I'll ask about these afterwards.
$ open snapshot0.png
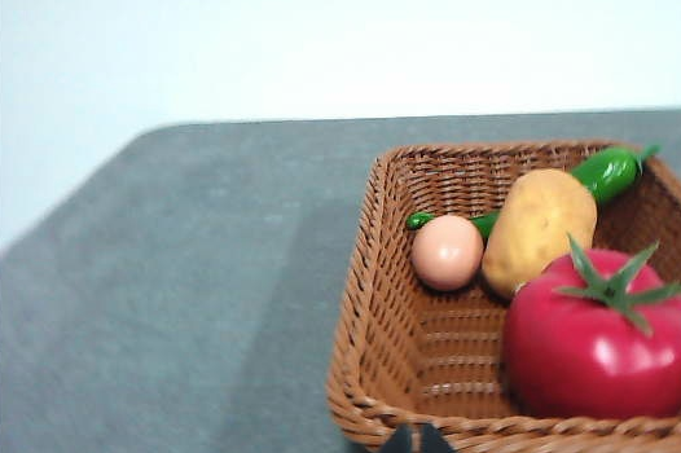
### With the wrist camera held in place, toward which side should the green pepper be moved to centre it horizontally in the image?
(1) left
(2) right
(1) left

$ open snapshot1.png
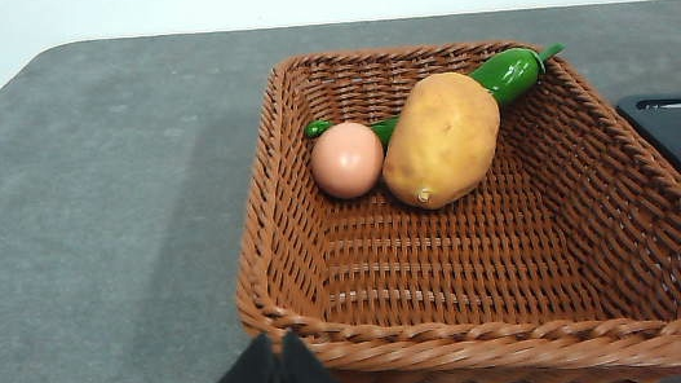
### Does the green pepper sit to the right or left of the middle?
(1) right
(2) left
(1) right

